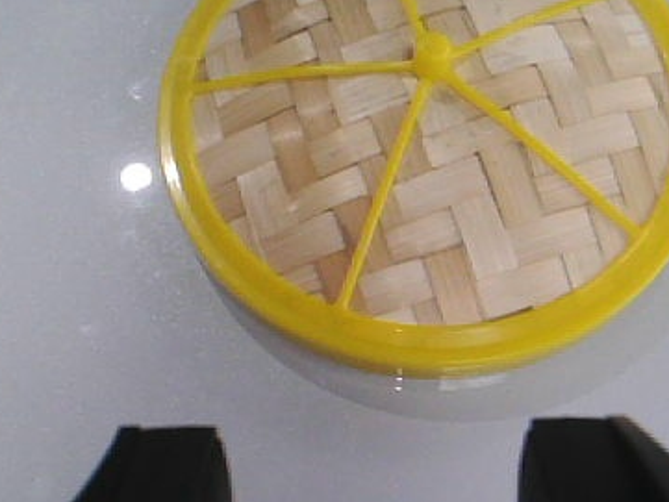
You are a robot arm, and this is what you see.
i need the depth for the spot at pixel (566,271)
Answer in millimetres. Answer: 329 mm
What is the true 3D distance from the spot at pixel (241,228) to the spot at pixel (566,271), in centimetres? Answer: 12.1 cm
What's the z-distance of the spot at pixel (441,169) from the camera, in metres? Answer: 0.336 m
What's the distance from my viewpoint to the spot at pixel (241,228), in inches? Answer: 13.5 in
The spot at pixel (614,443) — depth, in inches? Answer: 4.1 in
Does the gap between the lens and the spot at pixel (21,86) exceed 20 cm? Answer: yes
